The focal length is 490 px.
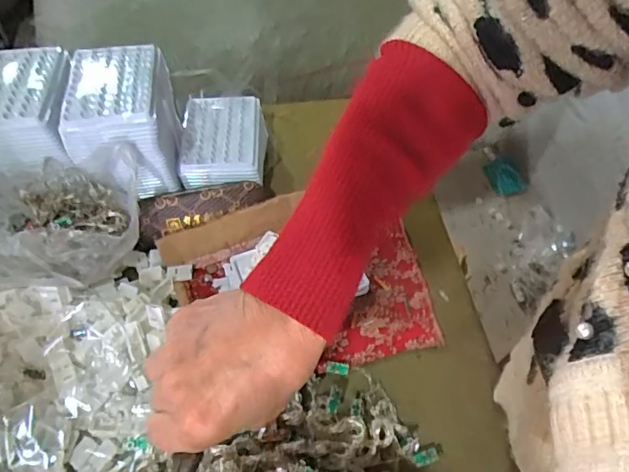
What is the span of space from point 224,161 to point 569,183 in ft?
4.389

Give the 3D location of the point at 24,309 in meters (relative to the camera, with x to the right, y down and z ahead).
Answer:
(-0.269, 0.068, 0.455)

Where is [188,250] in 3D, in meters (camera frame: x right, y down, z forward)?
(-0.140, 0.016, 0.544)

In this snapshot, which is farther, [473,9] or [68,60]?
[68,60]

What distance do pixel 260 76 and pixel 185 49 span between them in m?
0.229

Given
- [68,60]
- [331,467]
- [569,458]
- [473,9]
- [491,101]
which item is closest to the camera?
[569,458]

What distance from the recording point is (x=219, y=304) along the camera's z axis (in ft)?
0.929

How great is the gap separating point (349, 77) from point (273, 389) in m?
1.342

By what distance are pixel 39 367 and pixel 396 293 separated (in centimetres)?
35.8

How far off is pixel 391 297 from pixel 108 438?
306mm

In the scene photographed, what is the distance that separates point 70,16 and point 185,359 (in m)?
1.200

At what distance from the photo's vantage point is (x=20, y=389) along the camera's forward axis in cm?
43.3

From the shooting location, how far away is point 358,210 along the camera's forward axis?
10.90 inches

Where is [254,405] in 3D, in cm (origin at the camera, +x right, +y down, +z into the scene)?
(-3.1, 8.9, 25.8)

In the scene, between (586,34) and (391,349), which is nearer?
(586,34)

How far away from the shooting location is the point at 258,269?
0.281 meters

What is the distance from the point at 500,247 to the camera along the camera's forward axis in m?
1.503

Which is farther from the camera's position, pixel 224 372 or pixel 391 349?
pixel 391 349

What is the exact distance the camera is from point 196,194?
540 millimetres

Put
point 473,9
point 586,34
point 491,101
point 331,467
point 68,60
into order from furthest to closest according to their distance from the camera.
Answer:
point 68,60, point 331,467, point 491,101, point 473,9, point 586,34

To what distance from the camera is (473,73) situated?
29.3 centimetres

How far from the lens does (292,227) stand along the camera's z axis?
0.287 meters

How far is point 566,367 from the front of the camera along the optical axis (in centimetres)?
22.3
